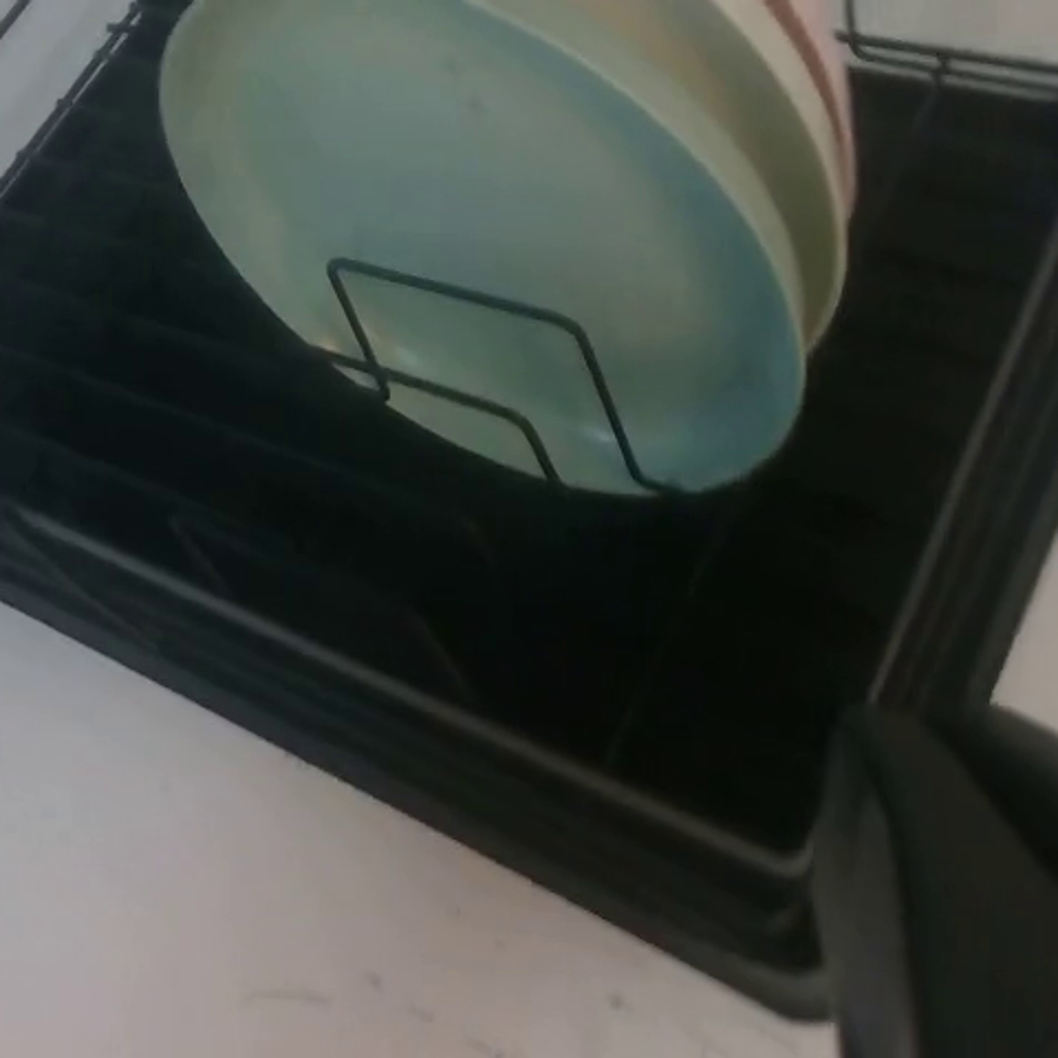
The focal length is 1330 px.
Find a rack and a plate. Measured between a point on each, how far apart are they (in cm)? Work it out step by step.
Rack: pixel (109, 446), depth ≈ 48.3 cm
Plate: pixel (413, 137), depth ≈ 34.4 cm
Gap in the image plane ≈ 13.0 cm
Depth gap = 48.3 - 34.4 = 13.9 cm
Total distance = √(gap in the image plane² + depth gap²) = √(13.0² + 13.9²) = 19.0 cm
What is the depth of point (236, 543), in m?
0.445
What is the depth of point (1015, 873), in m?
0.083
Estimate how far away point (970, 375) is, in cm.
39.9
